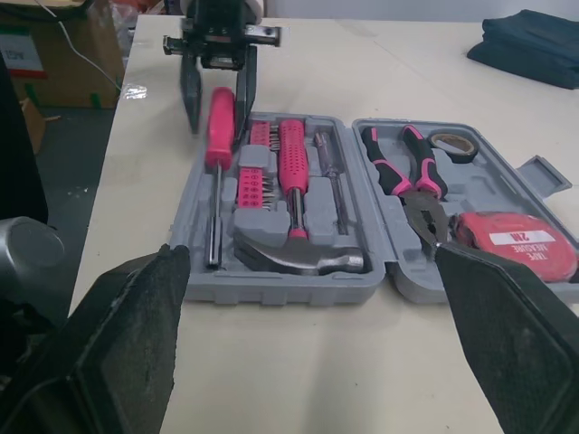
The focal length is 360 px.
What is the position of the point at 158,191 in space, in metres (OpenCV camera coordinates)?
(-0.093, -0.020, 0.252)

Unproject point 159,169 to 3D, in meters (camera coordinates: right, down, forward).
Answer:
(-0.100, -0.038, 0.274)

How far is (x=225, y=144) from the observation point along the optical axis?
258mm

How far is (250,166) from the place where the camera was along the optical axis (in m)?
0.26

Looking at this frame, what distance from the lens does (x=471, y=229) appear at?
220 millimetres

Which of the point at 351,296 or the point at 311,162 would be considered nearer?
the point at 351,296

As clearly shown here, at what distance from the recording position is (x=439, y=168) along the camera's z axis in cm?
28.4

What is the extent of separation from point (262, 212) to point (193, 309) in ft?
0.24

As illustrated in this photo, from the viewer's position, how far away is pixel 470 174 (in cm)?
28.9

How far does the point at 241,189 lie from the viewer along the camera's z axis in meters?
0.24

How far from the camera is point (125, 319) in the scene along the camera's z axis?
62 mm

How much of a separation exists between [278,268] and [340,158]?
12.3cm

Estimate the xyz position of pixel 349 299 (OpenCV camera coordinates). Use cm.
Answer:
(3.1, 4.2, 18.6)

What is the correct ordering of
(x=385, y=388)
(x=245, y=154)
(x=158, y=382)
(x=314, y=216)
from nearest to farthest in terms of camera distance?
(x=158, y=382) → (x=385, y=388) → (x=314, y=216) → (x=245, y=154)

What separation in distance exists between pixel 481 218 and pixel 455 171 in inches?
2.60

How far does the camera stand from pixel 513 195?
264 mm

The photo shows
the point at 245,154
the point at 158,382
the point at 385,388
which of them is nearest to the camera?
the point at 158,382

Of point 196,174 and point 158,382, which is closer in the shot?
point 158,382

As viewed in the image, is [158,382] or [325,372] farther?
[325,372]

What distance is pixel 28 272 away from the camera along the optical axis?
274 mm

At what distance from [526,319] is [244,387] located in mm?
122

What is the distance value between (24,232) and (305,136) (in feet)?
0.79

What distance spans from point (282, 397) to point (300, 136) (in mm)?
209
